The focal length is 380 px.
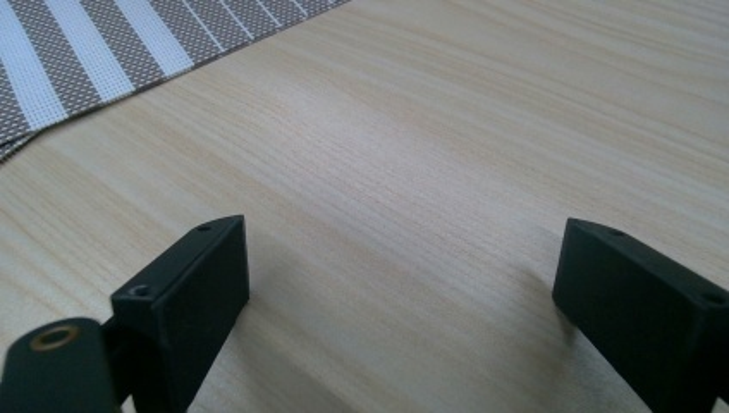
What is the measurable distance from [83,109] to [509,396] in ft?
0.531

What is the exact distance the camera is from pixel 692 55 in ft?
0.478

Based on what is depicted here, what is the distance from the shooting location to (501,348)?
0.094 m

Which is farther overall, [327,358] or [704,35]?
[704,35]

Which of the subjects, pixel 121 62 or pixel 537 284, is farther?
pixel 121 62

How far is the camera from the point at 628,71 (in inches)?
5.58

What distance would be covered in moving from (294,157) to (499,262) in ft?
0.233

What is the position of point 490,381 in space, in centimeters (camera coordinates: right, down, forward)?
(3.1, 4.3, 9.1)

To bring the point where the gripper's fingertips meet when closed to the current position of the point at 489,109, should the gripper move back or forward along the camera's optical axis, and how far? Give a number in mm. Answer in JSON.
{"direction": "forward", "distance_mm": 20}

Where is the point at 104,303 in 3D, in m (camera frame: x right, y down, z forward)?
(-0.070, 0.026, 0.100)

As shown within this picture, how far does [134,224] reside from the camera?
0.364ft

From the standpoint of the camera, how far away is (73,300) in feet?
0.328

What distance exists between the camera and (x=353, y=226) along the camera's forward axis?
0.111 meters

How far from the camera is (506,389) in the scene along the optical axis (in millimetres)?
90

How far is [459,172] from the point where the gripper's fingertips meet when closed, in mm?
29

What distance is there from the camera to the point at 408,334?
9.6cm

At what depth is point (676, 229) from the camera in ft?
0.360

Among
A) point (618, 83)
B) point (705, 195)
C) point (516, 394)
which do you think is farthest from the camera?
point (618, 83)

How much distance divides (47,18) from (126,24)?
1.31 inches

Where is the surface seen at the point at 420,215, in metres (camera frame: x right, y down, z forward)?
(0.017, 0.003, 0.112)

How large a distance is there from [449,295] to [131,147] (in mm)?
113

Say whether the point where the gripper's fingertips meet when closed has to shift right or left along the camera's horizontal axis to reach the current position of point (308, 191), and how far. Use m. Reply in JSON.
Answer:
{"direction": "left", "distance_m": 0.026}

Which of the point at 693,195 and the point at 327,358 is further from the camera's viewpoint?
the point at 693,195

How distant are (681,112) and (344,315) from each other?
0.137 metres

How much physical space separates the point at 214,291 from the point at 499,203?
0.085 m

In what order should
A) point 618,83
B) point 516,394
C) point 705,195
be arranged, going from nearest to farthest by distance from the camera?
point 516,394
point 705,195
point 618,83

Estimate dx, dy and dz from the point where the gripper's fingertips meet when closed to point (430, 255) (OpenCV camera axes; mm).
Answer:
(10, 7, -6)
